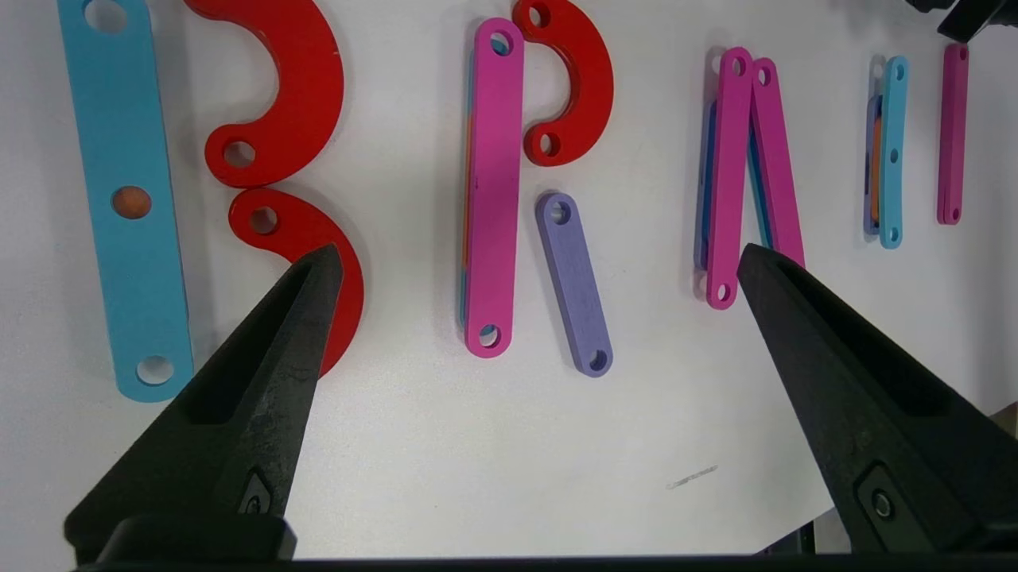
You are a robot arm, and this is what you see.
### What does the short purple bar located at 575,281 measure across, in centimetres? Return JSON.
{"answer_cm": 2.0}

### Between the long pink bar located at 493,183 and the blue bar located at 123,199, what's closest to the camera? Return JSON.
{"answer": "blue bar"}

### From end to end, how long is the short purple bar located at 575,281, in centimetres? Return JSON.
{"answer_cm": 8.8}

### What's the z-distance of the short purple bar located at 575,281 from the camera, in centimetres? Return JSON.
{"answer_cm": 22.6}

